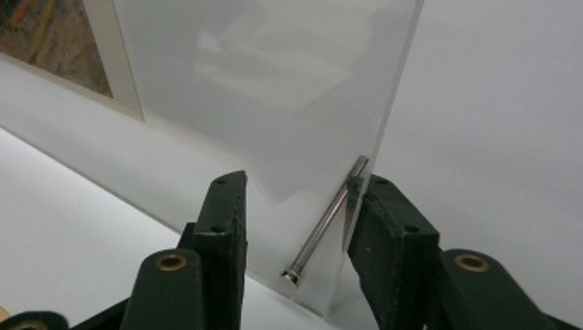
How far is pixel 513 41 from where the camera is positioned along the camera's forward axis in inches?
8.15

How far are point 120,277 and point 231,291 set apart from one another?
0.087 metres

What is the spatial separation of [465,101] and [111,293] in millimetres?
178

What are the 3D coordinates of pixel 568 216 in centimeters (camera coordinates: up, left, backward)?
(-2.0, -10.5, -14.8)

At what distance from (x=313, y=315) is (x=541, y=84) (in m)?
0.157

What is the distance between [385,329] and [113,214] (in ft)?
0.413

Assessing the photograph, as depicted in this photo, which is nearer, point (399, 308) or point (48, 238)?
point (399, 308)

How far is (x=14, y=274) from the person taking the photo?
142mm

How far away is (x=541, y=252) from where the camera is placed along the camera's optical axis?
0.458 feet

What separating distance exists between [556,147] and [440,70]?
0.064 meters

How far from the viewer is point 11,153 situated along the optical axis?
182mm

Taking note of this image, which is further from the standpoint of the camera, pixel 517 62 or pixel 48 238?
pixel 517 62

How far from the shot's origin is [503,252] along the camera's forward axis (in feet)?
0.461

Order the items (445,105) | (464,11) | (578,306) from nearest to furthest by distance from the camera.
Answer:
(578,306) → (445,105) → (464,11)

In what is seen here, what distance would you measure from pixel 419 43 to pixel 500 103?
0.180 ft

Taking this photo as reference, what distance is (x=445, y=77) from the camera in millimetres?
194

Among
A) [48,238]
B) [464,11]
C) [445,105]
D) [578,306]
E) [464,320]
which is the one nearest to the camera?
[464,320]

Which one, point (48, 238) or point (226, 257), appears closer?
point (226, 257)

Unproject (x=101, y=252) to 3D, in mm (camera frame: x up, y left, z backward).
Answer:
(-36, 78, -146)

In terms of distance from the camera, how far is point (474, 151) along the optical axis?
0.550 ft

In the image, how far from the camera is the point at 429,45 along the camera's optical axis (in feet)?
0.688

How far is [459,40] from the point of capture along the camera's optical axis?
21.1 centimetres

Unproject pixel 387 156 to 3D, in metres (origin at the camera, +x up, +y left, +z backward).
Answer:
(0.004, -0.042, -0.168)
